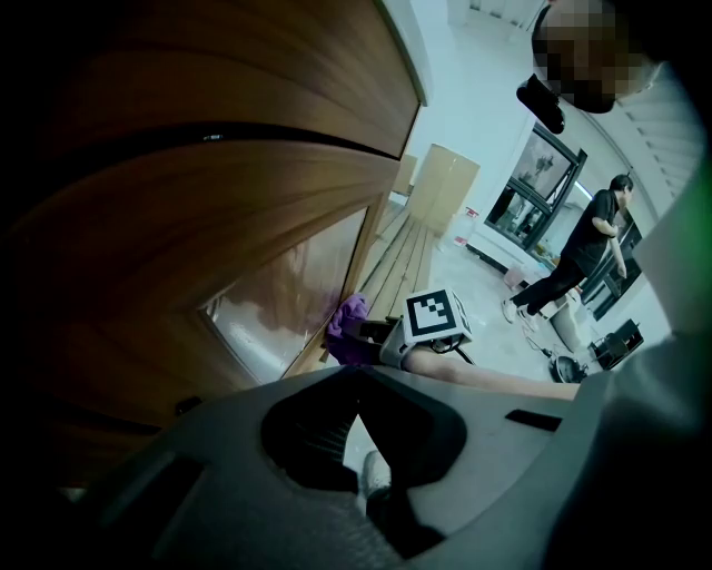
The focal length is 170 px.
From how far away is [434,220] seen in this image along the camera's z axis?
1.92 m

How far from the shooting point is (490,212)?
5.435ft

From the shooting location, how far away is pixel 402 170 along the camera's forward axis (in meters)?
1.78

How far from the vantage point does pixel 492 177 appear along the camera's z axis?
143.8 cm

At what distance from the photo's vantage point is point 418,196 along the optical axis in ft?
6.07

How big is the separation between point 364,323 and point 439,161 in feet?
7.10

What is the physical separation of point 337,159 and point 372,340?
0.21 m

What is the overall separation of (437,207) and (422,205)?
192 mm

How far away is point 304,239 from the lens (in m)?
0.09

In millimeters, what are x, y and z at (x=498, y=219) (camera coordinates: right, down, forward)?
(1910, -809, 1758)

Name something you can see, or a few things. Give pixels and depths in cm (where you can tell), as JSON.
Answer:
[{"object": "cloth", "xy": [347, 311], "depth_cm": 28.4}, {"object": "door", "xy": [224, 224]}]

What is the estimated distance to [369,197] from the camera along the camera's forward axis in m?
0.15

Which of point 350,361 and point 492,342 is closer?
point 350,361

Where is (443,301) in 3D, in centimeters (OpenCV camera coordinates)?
(10.5, 2.4, 18.5)

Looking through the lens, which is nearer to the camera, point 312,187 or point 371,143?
point 312,187

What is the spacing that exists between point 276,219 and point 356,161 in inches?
2.53

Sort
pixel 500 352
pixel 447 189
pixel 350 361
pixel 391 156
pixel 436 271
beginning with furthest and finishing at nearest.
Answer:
1. pixel 447 189
2. pixel 436 271
3. pixel 500 352
4. pixel 350 361
5. pixel 391 156

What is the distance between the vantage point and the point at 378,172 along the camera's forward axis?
5.14 inches
